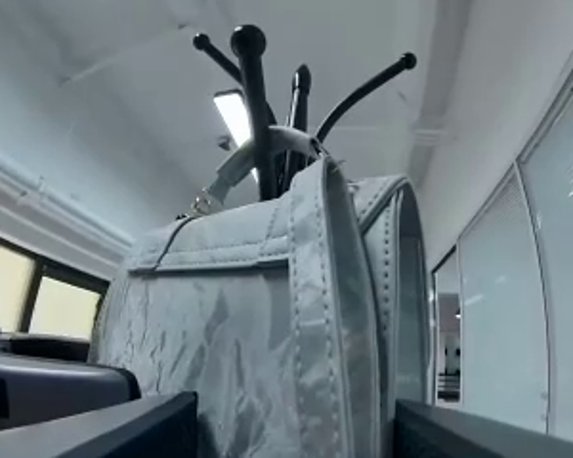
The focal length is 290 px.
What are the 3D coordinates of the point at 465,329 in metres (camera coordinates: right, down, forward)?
(1.506, 0.813, 2.100)

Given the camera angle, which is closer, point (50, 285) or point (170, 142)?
point (50, 285)

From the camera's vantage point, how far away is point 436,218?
2.983m

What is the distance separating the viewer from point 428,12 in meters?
1.650

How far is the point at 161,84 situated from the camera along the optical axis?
7.728 ft

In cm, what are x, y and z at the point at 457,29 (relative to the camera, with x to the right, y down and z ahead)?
(125.5, -152.1, 177.8)

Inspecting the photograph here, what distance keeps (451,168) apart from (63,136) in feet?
11.207

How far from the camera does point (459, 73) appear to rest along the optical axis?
2.077 metres

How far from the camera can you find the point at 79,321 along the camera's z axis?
100.63 inches

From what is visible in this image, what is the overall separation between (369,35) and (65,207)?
2590 millimetres

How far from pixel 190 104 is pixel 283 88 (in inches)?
34.17

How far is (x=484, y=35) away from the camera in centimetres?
155.9

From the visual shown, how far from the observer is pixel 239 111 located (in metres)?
1.953

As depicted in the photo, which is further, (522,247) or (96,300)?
(96,300)

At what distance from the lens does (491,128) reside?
167.9 centimetres

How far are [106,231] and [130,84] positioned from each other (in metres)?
1.340

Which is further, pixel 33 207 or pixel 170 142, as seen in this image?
pixel 170 142

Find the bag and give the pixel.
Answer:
[264, 430]
